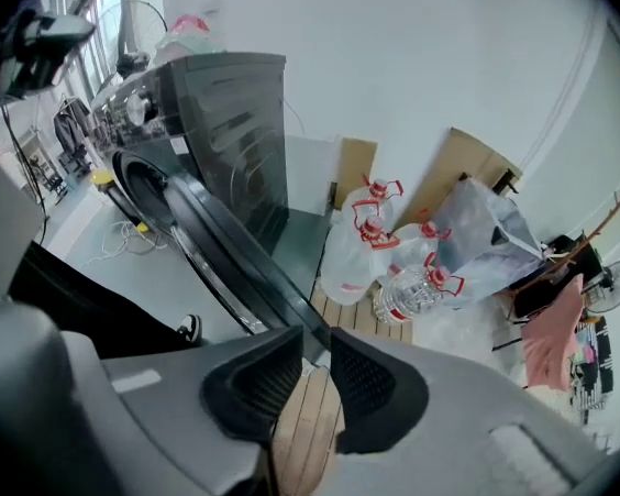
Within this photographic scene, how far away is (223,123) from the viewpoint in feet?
1.002

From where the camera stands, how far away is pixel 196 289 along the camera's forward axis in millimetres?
772

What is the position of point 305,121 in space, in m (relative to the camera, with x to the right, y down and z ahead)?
(-0.033, -0.683, 0.772)

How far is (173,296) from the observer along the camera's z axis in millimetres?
735

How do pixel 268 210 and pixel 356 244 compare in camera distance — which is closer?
pixel 356 244

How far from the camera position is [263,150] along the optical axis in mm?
516

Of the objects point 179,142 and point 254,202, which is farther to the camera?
point 254,202

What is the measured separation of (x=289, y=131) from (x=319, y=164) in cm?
28.3

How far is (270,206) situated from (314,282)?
457 millimetres

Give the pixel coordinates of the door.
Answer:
[218, 245]

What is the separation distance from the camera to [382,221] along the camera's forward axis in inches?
20.41

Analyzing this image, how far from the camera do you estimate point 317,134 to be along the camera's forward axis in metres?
0.820

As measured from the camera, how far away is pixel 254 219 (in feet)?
2.008

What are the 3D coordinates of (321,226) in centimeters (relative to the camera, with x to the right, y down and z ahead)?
(7.3, -14.1, 105.3)

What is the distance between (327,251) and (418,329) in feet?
2.897

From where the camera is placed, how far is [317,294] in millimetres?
892

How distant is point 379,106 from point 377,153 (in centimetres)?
25.7

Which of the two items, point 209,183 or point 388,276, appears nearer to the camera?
point 209,183
